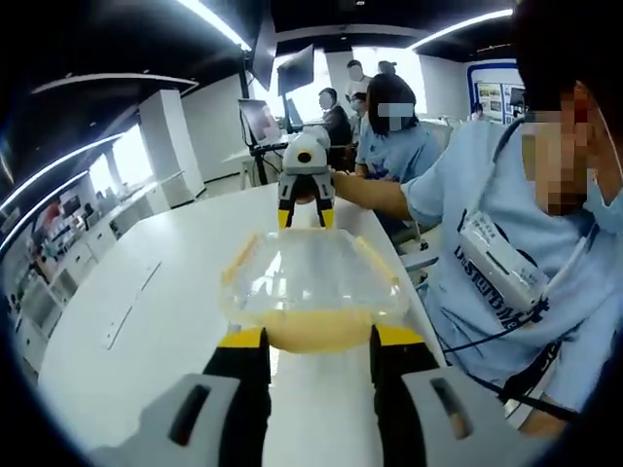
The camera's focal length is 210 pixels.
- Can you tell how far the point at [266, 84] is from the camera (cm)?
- around 86.9 cm
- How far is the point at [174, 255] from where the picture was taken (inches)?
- around 17.8 in
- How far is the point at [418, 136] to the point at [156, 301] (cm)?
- around 98.2 cm
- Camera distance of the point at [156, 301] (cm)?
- around 30.9 cm
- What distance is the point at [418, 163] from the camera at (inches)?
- around 28.3 in
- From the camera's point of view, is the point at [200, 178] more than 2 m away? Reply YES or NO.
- YES
